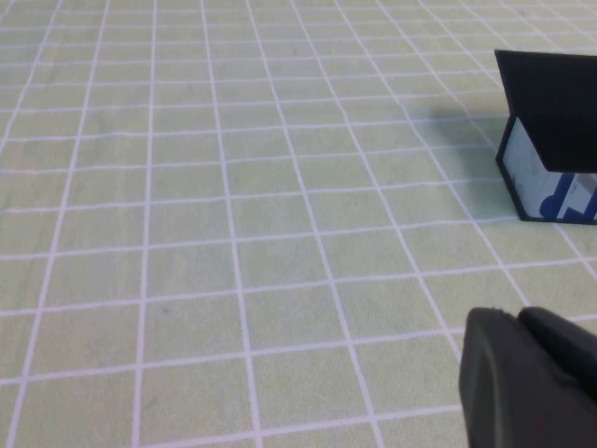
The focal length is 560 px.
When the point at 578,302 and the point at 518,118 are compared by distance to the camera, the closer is the point at 578,302.
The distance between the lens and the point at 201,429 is 23.5 centimetres.
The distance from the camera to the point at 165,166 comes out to 38.0 centimetres.
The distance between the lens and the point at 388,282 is 30.4 centimetres.
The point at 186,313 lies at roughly 28.3 centimetres from the camera.
